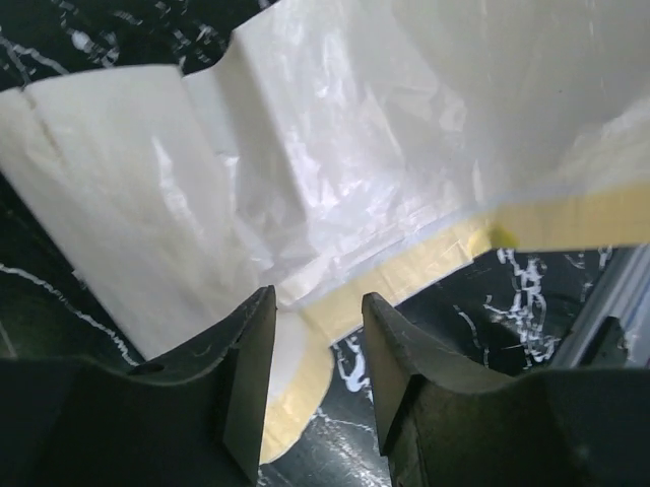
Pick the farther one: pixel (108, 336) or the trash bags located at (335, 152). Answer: the trash bags located at (335, 152)
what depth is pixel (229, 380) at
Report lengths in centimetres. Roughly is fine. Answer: about 8 cm
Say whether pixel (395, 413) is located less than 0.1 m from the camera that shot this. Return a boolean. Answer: true
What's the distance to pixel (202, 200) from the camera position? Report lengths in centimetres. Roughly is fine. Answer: about 20 cm
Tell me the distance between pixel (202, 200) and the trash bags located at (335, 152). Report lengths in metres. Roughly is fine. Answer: about 0.08 m
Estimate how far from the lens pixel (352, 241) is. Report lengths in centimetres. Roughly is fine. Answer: about 25 cm
